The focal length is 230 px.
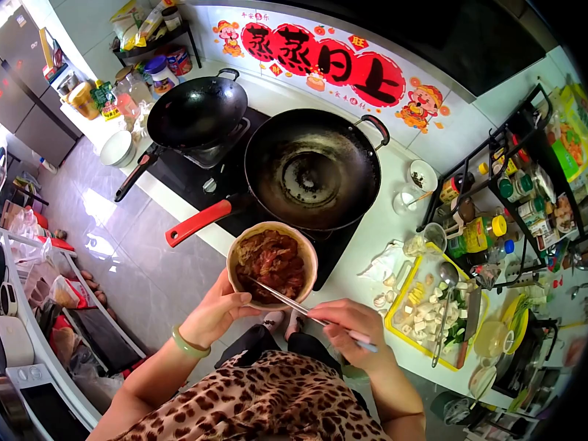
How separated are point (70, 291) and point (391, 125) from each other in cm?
190.2

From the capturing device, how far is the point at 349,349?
234 mm

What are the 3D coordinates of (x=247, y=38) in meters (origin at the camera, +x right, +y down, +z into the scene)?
(-0.140, -0.637, 0.587)

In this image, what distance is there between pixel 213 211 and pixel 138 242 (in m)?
1.344

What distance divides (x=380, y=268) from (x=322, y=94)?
58.9 cm

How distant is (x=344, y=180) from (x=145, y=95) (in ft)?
2.794

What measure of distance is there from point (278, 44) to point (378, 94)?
13.78 inches

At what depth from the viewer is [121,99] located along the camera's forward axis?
0.609 meters

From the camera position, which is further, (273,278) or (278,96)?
(278,96)

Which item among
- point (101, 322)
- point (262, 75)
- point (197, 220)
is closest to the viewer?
point (197, 220)

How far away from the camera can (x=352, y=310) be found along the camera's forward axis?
0.821ft

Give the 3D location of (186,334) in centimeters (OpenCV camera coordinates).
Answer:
(-15.8, 17.6, 28.4)

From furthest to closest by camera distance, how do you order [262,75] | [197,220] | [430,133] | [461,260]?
[262,75]
[461,260]
[430,133]
[197,220]

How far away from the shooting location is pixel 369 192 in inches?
20.89

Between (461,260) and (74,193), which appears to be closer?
(461,260)

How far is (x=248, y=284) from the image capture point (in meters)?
0.355

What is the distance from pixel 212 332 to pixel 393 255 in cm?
51.1

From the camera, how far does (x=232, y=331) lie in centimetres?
117.5

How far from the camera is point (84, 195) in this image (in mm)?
2450

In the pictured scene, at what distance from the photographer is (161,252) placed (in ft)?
4.323

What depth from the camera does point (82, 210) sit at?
4.640 feet

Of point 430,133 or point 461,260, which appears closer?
point 430,133

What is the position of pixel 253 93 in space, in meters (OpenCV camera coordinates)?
(-0.142, -0.491, 0.765)
